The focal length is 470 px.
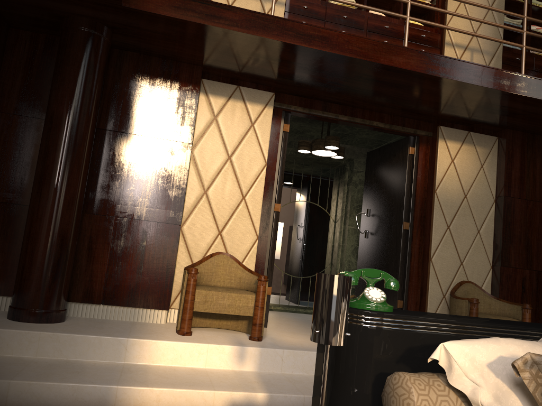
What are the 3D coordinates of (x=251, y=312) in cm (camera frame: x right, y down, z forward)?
(-13, 72, 310)

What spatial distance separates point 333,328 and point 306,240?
4.52 metres

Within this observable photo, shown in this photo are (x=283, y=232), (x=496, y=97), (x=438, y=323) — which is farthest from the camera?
(x=283, y=232)

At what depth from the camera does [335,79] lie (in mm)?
3523

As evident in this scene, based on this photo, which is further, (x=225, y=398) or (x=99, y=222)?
(x=99, y=222)

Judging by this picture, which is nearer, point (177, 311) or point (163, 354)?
point (163, 354)

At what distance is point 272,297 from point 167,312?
2.35 metres

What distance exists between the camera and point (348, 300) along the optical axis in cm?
123

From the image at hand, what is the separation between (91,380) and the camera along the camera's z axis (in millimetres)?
2200

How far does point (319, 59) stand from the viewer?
323 centimetres

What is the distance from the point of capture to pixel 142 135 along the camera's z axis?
11.2 feet

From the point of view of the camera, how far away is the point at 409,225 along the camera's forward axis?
13.5ft

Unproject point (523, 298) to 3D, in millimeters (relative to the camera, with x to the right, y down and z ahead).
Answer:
(2164, 818, 4019)

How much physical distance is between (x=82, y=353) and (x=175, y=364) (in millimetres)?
511

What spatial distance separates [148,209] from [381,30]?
2.54 meters

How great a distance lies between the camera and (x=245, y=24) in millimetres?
2991

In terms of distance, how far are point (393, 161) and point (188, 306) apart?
246cm

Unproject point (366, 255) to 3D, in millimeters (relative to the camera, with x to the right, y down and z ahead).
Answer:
(941, 516, 4648)

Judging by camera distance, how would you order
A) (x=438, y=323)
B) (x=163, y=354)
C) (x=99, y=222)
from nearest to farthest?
(x=438, y=323) → (x=163, y=354) → (x=99, y=222)

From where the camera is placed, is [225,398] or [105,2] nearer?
[225,398]

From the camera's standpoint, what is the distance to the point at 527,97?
11.4ft

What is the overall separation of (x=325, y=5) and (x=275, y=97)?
0.94 meters

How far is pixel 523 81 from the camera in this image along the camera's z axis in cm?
346
